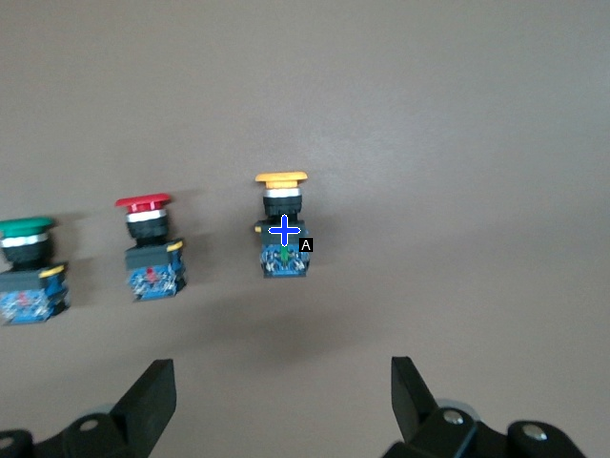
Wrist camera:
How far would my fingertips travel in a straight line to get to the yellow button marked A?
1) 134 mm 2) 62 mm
1
